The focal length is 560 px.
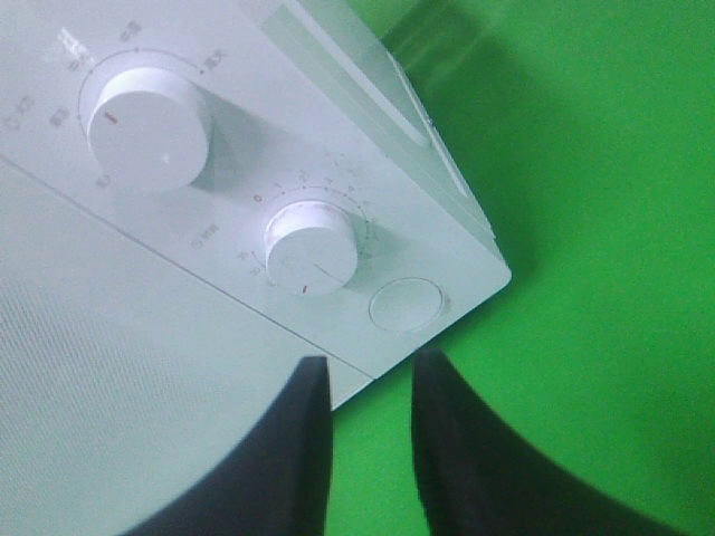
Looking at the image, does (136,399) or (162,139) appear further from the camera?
(136,399)

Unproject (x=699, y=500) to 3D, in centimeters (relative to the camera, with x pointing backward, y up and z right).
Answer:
(-17.9, -8.1, 10.9)

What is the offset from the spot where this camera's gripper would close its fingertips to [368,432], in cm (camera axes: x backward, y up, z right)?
(-17.1, -6.5, 0.5)

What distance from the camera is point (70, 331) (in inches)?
9.75

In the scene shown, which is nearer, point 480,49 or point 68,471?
point 68,471

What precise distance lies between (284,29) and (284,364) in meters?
0.138

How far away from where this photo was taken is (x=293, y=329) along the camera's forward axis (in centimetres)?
26.3

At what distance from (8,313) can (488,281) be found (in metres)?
0.210

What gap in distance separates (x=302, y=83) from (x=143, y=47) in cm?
5.2

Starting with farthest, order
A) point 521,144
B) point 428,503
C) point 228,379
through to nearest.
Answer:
1. point 521,144
2. point 228,379
3. point 428,503

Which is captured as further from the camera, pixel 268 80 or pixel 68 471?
pixel 68 471

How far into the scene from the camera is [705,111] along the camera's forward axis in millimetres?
273

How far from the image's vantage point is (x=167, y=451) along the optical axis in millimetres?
306

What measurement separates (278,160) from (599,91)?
0.220 meters

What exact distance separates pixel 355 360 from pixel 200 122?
14.9 centimetres

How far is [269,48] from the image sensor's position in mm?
185

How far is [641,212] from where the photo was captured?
0.260m

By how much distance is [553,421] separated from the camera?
228 millimetres

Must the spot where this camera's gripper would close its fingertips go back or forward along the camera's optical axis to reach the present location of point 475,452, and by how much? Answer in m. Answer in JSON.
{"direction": "back", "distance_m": 0.040}

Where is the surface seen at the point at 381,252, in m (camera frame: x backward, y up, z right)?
(-0.242, -0.002, 0.010)

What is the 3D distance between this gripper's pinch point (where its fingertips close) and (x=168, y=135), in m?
0.110

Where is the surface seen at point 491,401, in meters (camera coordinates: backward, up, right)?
(-0.253, -0.069, 0.060)

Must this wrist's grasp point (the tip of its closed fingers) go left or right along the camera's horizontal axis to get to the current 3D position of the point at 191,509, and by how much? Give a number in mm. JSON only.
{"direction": "left", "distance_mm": 19}

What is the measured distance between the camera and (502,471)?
75mm

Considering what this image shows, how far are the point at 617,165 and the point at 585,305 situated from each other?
0.273ft

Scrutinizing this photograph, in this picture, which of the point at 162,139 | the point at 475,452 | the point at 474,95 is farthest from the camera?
the point at 474,95

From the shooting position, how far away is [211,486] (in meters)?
0.069
